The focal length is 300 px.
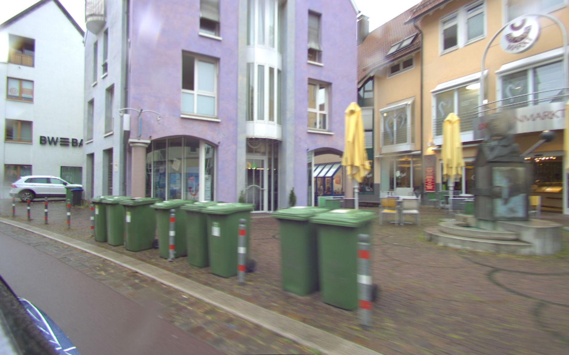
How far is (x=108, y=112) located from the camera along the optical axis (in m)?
14.2

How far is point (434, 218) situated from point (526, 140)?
5.57m

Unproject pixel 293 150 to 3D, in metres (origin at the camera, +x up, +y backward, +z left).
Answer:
(1.01, -11.89, -0.56)

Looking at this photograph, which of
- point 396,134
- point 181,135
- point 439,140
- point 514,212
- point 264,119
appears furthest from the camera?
point 396,134

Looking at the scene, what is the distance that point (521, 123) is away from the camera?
11040 millimetres

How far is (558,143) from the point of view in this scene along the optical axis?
11308 mm

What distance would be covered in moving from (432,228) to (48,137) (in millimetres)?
27290

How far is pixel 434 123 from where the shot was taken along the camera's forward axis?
50.4ft

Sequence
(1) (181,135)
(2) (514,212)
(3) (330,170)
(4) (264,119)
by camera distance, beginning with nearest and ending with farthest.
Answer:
(2) (514,212) < (1) (181,135) < (4) (264,119) < (3) (330,170)

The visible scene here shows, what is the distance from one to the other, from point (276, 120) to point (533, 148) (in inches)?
310

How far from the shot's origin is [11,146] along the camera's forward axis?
22074mm

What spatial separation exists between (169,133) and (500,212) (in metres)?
9.07

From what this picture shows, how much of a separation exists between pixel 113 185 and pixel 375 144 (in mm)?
16103

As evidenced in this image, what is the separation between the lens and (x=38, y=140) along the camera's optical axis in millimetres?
22977

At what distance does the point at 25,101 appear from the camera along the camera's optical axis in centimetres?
2275

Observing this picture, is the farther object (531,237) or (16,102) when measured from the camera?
(16,102)

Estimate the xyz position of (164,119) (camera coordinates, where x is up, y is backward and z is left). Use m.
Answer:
(1.80, -9.54, 3.74)

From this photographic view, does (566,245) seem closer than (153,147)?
Yes

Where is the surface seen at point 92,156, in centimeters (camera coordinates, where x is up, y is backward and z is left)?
(107, -1649, 1047)

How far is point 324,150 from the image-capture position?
589 inches

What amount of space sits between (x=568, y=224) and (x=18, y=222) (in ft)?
58.9

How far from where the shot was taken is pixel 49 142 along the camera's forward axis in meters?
23.3

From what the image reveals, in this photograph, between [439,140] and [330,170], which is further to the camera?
[330,170]
